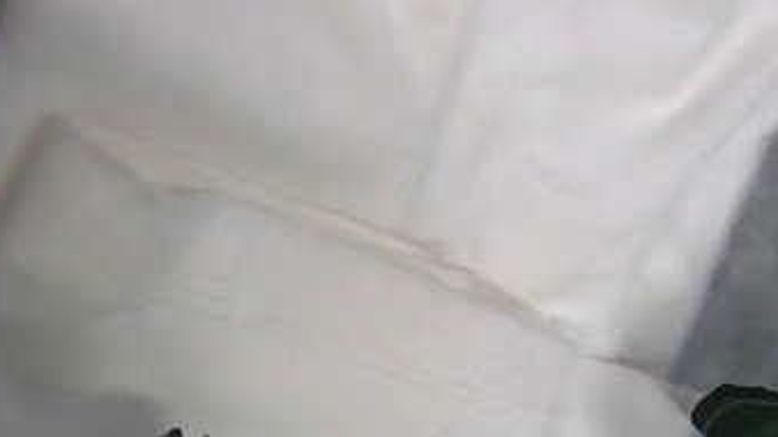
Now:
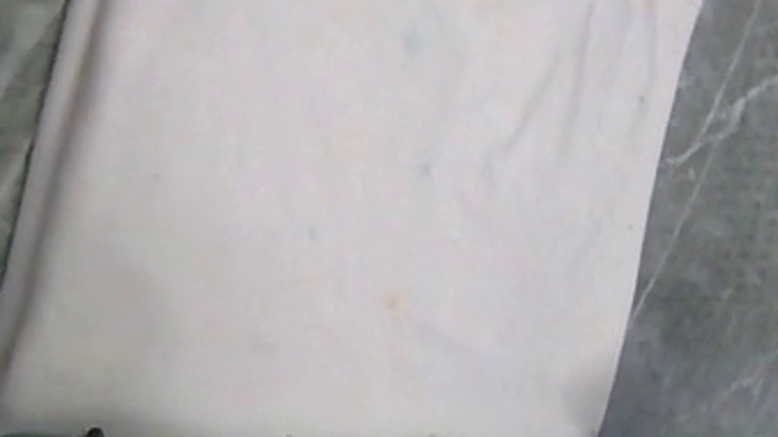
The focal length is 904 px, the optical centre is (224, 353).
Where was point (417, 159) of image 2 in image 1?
out of view
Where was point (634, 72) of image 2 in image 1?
out of view
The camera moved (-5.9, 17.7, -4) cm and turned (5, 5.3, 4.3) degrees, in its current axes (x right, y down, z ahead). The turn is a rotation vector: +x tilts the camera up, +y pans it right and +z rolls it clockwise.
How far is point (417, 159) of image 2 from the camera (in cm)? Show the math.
In image 1: out of view, so can't triangulate
Depth: about 25.6 cm
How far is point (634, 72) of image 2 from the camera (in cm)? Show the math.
In image 1: out of view, so can't triangulate
Depth: about 31.8 cm
